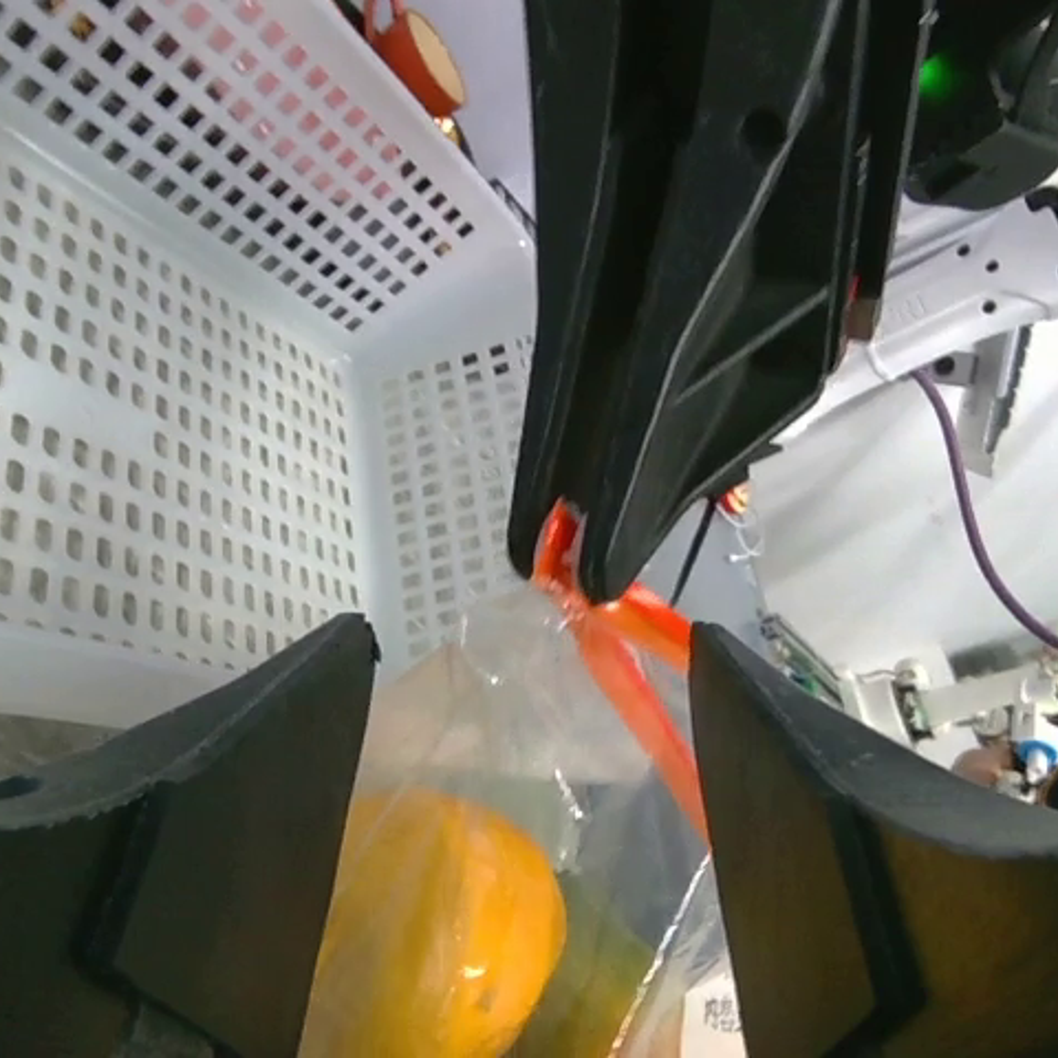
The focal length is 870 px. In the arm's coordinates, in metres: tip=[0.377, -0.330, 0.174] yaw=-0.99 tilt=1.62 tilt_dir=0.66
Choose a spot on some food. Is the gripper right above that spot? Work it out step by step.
Food: at (402, 992)
Spot straight below the gripper: (529, 636)
Error right in the picture ≈ 0.034 m (as if seen from straight overhead; perspective puts the point's pixel left of the landing spot)
Error up in the picture ≈ -0.041 m
Picture right, in the arm's axes = (cos(yaw), sin(yaw)) = (cos(-0.99), sin(-0.99)) = (0.549, -0.836)
Picture up, in the arm's axes = (-sin(yaw), cos(yaw)) = (0.836, 0.549)
Move = error right · picture right + error up · picture up = 0.034 · (0.549, -0.836) + (-0.041) · (0.836, 0.549) = (-0.016, -0.051) m
Target = tip + move = (0.377, -0.330) + (-0.016, -0.051) = (0.361, -0.381) m
Distance to move = √((-0.016)² + (-0.051)²) = 0.053 m
Lined up (within 0.02 m)? 0.053 ≥ 0.02, so no
